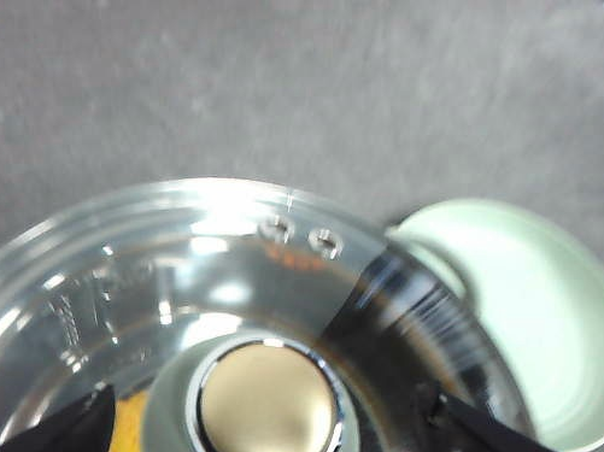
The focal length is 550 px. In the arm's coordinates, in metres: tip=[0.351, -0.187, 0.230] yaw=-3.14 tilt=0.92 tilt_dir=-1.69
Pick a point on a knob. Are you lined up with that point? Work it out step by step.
Knob: pixel (268, 416)
Spot straight below the gripper: (251, 431)
Gap right in the picture ≈ 0.005 m
Gap up in the picture ≈ 0.004 m
Picture right, in the arm's axes = (cos(yaw), sin(yaw)) = (cos(-3.14), sin(-3.14)) = (-1.000, -0.002)
Picture up, in the arm's axes = (-sin(yaw), cos(yaw)) = (0.002, -1.000)
Move = gap right × picture right + gap up × picture up = 0.005 × (-1.000, -0.002) + 0.004 × (0.002, -1.000) = (-0.005, -0.004) m
New position = tip + move = (0.351, -0.187) + (-0.005, -0.004) = (0.346, -0.191) m
Distance to move = √((-0.005)² + (-0.004)²) = 0.006 m
Lined up (within 0.02 m)? 0.006 < 0.02, so yes
